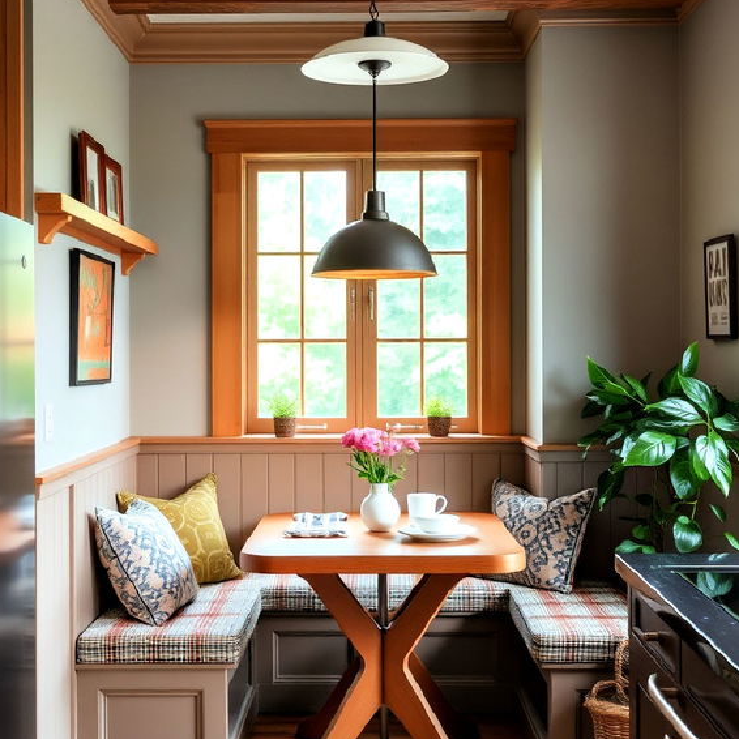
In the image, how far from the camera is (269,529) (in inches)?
153

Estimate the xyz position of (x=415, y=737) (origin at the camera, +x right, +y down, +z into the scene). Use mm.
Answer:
(153, 1213, 3433)

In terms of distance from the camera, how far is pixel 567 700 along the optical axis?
134 inches

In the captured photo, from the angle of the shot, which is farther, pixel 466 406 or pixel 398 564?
pixel 466 406

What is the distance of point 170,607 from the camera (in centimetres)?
356

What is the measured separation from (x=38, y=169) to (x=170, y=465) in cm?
173

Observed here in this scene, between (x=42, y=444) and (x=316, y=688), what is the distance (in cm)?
167

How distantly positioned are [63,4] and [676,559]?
103 inches

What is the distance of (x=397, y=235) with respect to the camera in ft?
11.8

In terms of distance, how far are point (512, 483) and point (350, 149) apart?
1.61 meters

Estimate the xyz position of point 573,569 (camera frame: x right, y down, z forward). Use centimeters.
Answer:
(77, 76, 395)

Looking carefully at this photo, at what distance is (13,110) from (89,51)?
0.85 metres

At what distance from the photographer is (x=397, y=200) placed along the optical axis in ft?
15.3

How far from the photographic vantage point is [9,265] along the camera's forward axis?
7.88ft

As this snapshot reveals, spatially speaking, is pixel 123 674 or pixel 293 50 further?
pixel 293 50

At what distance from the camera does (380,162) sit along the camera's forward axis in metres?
4.68

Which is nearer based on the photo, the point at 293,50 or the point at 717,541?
the point at 717,541

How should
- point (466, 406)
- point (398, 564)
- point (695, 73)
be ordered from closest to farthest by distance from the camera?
point (398, 564), point (695, 73), point (466, 406)

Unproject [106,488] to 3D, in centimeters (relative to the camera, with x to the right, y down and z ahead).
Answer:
(-100, 45, 395)

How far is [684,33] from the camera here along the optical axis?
4.10 metres

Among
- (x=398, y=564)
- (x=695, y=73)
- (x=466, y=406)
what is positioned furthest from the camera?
(x=466, y=406)

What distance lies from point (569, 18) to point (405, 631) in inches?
95.2

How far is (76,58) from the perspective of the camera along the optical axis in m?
3.64
